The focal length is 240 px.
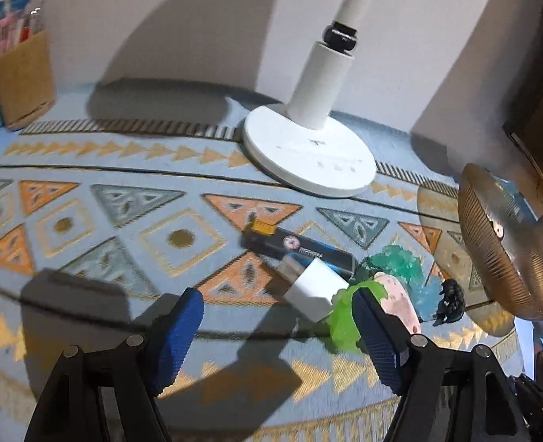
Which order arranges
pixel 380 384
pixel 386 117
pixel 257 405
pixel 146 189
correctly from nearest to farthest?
pixel 257 405, pixel 380 384, pixel 146 189, pixel 386 117

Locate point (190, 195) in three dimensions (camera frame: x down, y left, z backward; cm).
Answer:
(-2.1, 6.4, -18.5)

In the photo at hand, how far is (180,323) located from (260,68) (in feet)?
1.02

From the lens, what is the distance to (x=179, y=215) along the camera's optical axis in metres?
0.17

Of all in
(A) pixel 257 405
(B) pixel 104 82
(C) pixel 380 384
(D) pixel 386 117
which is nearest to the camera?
(A) pixel 257 405

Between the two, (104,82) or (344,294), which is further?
(104,82)

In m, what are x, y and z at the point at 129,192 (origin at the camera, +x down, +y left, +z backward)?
(-0.024, 0.113, -0.171)

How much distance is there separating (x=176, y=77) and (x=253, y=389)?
1.159ft

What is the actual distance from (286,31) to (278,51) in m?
0.03

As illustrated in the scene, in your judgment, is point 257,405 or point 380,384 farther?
point 380,384

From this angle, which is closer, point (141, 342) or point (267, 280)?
point (141, 342)

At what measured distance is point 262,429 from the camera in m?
0.10

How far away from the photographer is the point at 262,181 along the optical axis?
21.6 cm

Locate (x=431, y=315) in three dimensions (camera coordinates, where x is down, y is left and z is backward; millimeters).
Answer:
(81, -138, -167)

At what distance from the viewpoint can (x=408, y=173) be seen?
12.48 inches

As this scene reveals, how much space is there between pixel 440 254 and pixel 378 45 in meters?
0.28

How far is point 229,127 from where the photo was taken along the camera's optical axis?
0.26 meters

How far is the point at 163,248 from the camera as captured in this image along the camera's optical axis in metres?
0.15

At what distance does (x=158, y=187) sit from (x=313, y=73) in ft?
0.62

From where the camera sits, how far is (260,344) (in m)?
0.13

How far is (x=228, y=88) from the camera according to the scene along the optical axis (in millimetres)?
297

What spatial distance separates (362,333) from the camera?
97mm

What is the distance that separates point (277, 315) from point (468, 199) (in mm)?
259
